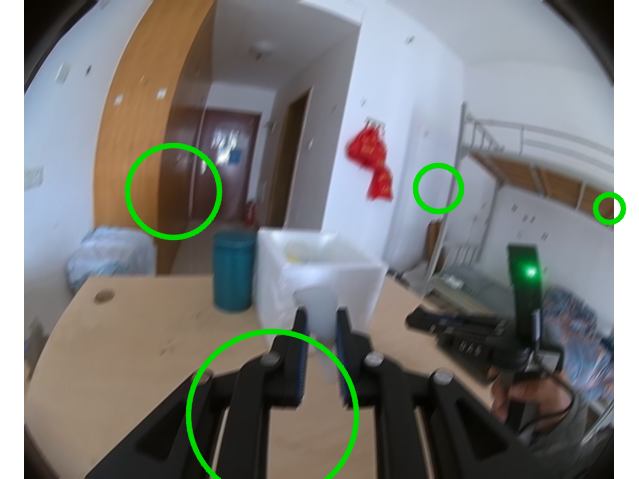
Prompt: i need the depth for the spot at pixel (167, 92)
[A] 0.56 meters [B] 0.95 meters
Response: [B]

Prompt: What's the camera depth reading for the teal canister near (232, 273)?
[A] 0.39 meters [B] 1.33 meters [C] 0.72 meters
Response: [A]

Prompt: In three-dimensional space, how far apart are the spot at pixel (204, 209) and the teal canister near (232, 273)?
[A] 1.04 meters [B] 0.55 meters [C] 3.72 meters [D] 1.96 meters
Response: [C]

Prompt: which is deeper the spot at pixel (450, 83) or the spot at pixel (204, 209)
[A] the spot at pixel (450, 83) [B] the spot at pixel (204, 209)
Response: [B]

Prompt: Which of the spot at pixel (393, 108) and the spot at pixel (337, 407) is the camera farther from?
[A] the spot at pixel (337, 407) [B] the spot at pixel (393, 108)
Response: [B]

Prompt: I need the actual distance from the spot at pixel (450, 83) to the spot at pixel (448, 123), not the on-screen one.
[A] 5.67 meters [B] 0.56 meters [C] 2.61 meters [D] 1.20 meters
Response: [B]

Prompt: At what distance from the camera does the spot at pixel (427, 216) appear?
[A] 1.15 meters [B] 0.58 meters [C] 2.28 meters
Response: [C]

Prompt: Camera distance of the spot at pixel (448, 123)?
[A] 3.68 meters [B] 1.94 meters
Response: [B]

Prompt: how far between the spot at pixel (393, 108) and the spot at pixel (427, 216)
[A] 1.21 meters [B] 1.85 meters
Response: [A]

